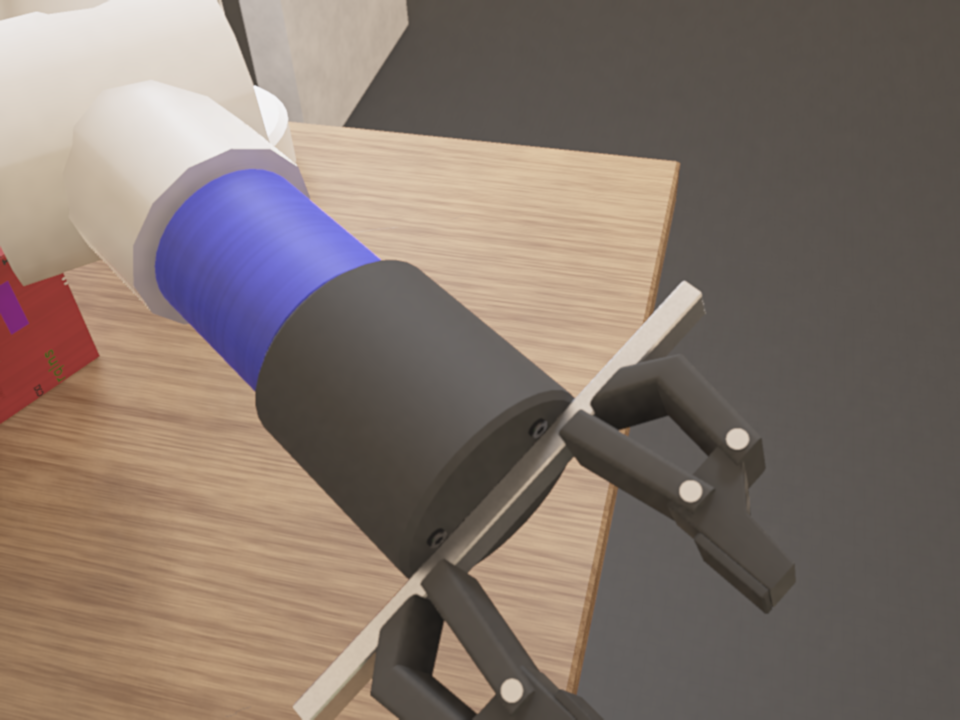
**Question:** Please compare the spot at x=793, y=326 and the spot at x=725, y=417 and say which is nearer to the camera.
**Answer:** The spot at x=725, y=417.

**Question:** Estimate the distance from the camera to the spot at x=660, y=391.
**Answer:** Roughly 22.8 centimetres.

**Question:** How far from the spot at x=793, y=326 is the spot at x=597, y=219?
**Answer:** Roughly 101.2 centimetres.

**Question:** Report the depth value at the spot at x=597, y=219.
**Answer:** Roughly 53.1 centimetres.

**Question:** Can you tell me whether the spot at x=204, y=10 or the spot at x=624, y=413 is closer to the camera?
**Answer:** The spot at x=624, y=413.

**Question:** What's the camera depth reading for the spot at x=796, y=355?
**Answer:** Roughly 142.0 centimetres.

